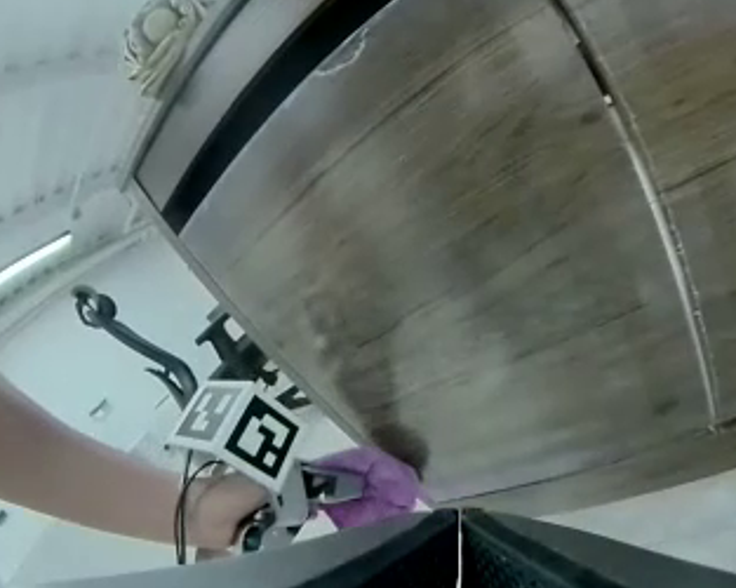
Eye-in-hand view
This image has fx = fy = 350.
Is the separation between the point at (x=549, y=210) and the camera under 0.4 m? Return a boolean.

true

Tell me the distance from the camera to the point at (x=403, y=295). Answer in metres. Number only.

0.297

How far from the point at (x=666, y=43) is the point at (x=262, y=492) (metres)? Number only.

0.424

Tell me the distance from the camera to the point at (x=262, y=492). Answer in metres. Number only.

0.268

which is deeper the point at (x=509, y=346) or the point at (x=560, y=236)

point at (x=509, y=346)

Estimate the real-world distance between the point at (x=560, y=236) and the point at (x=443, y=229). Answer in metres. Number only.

0.085

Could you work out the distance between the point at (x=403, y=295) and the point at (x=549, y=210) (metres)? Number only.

0.134

